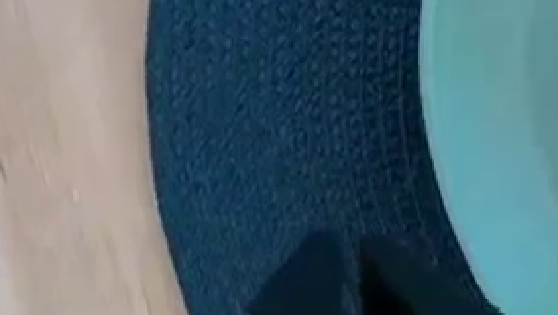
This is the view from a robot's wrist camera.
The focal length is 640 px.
Please determine whether the point at column 105, row 113 is closer to the camera than the point at column 490, row 24. True or false? Answer: False.
Compare the depth of the point at column 338, row 229 and the point at column 543, row 241. Which is farther? Answer: The point at column 338, row 229 is further.
In this picture, how far from the camera is the point at column 433, row 211? (Unit: millimetres) Answer: It's 163 millimetres away.
Is the point at column 456, row 105 more distant from the camera than 66 millimetres? True or false? Answer: True.
Work out how far the point at column 484, row 174 is from the camera's viewpoint. (Unit: millimetres) Answer: Close to 144 millimetres.
